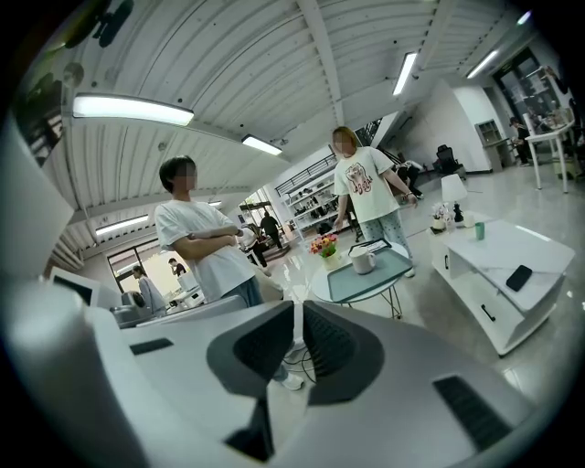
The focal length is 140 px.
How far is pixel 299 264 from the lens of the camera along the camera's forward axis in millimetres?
3041

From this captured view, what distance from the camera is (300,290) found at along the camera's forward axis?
1.988 m

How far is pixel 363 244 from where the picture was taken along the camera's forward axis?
79.9 cm

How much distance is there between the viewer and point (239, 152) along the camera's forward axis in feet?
8.703

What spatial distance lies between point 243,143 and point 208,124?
2.051 ft

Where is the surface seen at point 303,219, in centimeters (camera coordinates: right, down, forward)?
(24.3, -35.1, 415.7)

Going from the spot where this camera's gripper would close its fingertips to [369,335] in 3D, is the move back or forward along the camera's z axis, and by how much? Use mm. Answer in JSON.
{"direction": "back", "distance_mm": 53}

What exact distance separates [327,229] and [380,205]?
2.937 m

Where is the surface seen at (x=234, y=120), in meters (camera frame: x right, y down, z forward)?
(-0.990, -1.792, 1.752)

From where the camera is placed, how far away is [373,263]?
52.2 centimetres

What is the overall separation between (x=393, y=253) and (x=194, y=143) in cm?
287.2

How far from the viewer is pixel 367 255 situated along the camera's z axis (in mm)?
512

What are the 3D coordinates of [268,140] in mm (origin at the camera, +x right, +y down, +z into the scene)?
(-631, -2079, 2777)

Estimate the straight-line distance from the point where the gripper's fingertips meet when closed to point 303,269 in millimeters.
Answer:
2661

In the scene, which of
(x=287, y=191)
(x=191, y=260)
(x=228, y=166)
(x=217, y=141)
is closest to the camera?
(x=191, y=260)

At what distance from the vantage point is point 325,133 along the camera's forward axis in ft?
11.611

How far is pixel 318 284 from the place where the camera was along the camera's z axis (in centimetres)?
64.4

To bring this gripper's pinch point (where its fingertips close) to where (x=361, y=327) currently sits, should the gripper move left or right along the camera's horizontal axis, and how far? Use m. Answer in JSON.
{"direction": "right", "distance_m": 0.041}

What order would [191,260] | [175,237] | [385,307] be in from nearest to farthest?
[175,237] → [191,260] → [385,307]

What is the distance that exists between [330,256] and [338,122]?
12.757 ft

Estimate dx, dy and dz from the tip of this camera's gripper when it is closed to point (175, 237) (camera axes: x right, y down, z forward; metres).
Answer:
(-0.541, -0.026, 0.399)

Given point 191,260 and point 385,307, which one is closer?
point 191,260

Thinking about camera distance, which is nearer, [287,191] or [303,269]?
[303,269]

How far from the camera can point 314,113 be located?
93.02 inches

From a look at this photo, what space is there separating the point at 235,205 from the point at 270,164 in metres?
2.078

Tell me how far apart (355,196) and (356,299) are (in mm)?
955

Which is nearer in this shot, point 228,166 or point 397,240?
point 397,240
